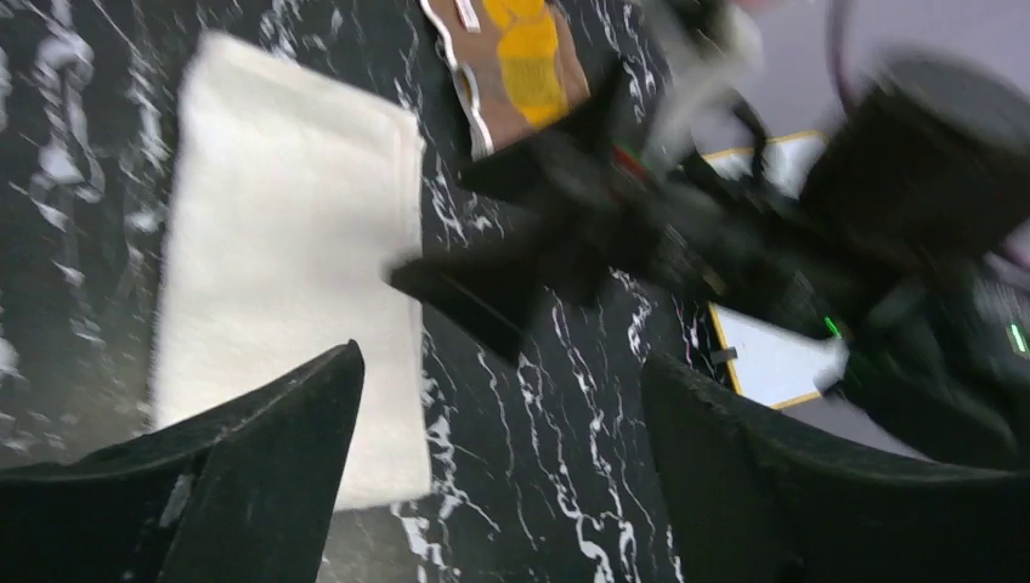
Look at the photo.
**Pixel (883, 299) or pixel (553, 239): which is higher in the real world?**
pixel (883, 299)

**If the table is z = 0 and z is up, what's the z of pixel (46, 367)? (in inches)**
0.0

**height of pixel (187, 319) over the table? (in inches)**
0.7

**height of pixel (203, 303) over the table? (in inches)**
0.7

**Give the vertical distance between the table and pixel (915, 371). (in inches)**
11.0

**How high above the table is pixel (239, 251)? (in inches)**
0.7

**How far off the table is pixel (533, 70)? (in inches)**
1.0

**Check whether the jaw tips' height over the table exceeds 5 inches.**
yes

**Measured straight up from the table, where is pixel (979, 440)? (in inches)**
11.5

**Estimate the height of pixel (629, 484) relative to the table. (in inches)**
0.0

